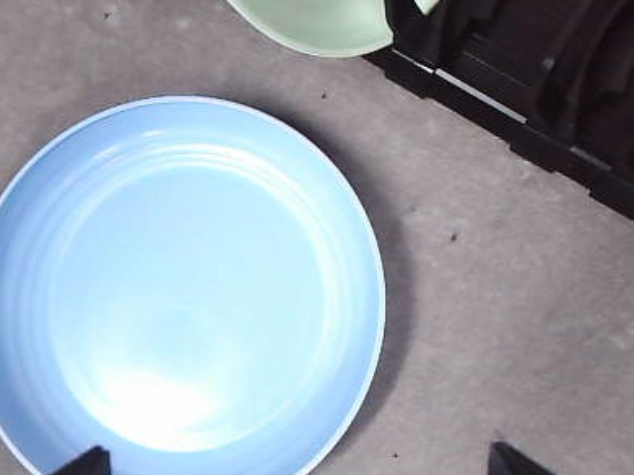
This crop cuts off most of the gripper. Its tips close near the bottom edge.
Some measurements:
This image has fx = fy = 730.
Prompt: Say whether the black rack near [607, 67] is less than 27in from the pincer tips.
1. No
2. Yes
Response: 2.

Prompt: What's the along-axis gap between the gripper tips and the blue plate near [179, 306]?
1. 4.1in
2. 9.1in
3. 13.5in
4. 6.1in
Response: 2.

Prompt: Quick one: lateral offset from the jaws to the blue plate?
1. 2.3in to the left
2. 2.3in to the right
Response: 1.

